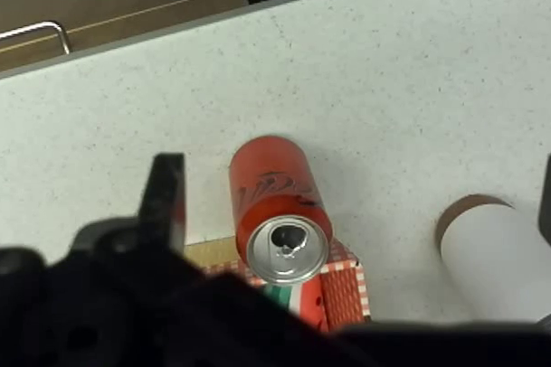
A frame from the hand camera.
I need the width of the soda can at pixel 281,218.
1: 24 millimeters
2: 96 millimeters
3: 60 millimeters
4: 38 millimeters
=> 3: 60 millimeters
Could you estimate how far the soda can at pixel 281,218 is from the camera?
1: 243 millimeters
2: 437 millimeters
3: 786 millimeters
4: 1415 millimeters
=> 2: 437 millimeters
